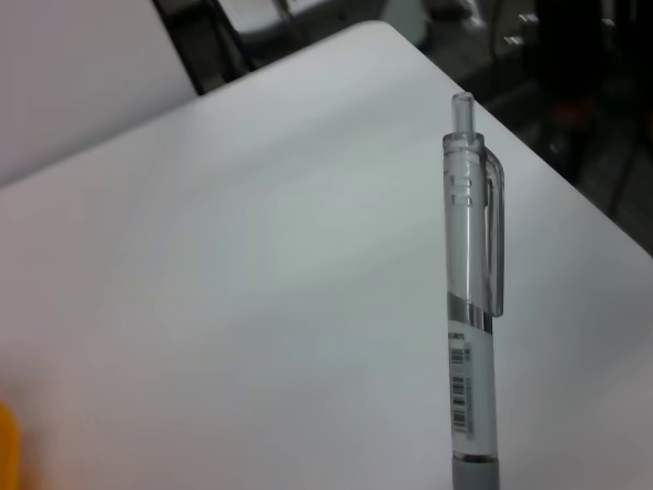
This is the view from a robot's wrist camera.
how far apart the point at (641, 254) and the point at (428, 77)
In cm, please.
Roughly 25.5 cm.
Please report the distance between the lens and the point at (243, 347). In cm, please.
Roughly 42.4 cm.
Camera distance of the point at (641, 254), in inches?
Roughly 15.4 in.
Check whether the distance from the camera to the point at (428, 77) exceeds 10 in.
Yes.
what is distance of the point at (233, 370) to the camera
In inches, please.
Roughly 16.3 in.
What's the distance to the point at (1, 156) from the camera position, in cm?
Roughly 63.9 cm.
